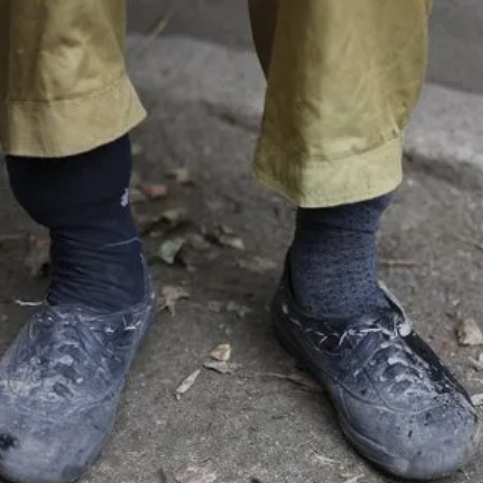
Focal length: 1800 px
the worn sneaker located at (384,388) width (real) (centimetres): 9.7
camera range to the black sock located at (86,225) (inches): 56.0
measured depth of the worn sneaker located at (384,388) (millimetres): 1429
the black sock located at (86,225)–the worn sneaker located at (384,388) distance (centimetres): 26.9
